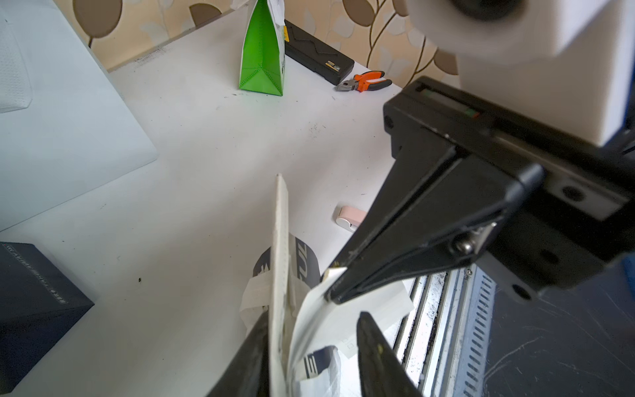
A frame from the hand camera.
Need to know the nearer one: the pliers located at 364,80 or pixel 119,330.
pixel 119,330
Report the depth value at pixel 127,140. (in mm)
336 millimetres
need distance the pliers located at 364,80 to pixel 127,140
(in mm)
497 millimetres
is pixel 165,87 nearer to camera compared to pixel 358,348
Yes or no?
no
